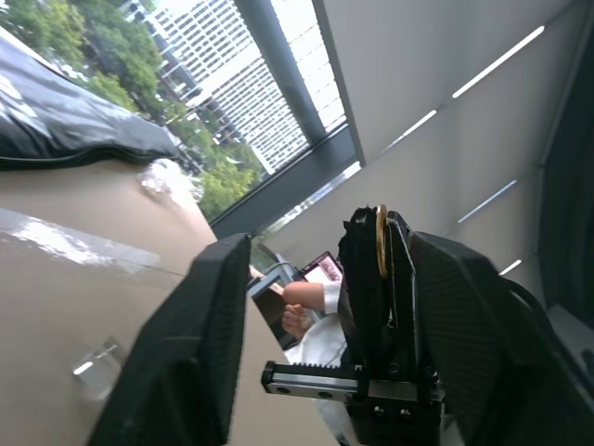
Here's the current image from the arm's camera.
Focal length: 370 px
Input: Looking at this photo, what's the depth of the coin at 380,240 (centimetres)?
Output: 13.8 cm
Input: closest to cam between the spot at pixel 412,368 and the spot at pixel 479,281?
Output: The spot at pixel 479,281
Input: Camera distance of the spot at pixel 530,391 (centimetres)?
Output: 6.5 cm
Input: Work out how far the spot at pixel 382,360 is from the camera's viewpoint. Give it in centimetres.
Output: 15.7 cm
